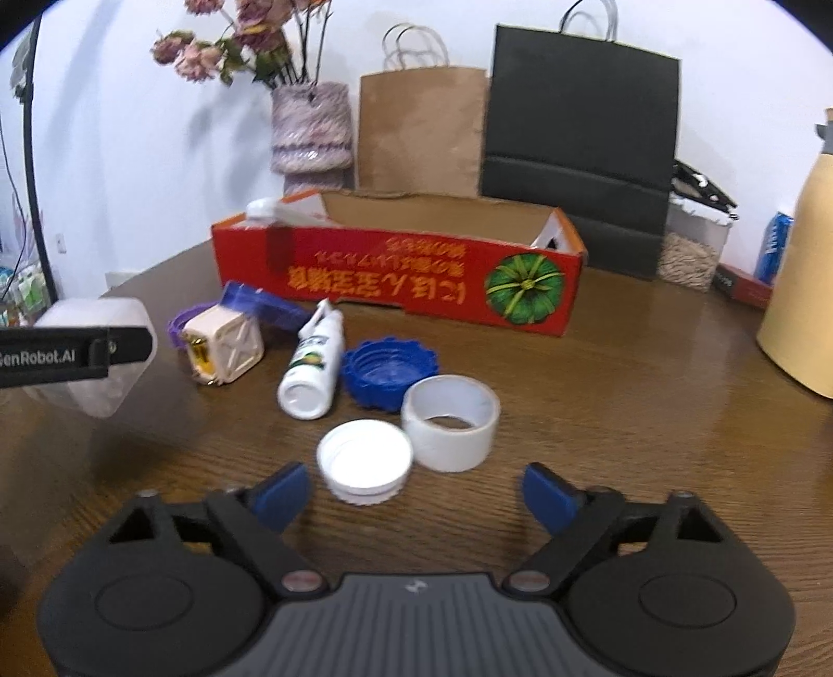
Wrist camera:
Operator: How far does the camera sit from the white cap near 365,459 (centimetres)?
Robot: 16.1 cm.
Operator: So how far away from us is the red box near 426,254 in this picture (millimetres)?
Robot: 275 mm.
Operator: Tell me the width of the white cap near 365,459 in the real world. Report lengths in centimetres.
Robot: 4.0 cm.
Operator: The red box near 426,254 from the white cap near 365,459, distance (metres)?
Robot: 0.171 m.
